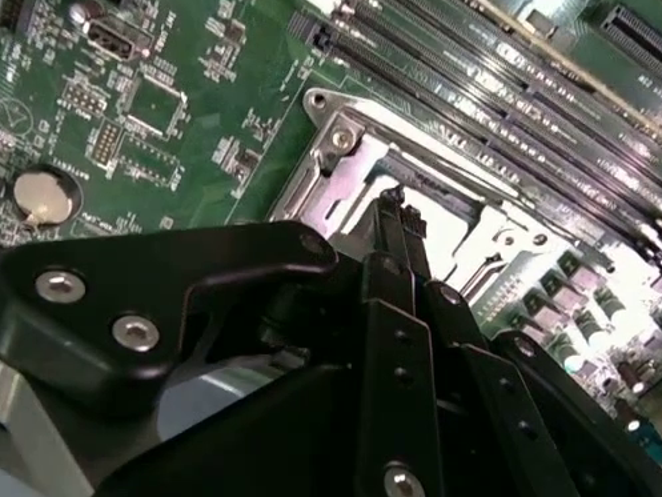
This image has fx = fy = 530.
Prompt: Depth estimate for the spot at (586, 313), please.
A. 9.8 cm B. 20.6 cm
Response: B

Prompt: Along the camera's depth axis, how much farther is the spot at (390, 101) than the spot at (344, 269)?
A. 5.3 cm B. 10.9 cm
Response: A

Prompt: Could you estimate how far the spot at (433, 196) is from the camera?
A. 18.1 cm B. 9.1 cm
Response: A

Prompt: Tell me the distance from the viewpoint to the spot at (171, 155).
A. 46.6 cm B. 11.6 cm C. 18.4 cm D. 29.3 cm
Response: C

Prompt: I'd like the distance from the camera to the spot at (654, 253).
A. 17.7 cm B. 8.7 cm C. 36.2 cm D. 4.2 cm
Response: A

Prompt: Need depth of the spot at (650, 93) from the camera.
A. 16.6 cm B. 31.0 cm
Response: A

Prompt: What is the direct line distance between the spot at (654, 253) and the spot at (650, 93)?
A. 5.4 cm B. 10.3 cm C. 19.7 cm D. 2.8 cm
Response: A

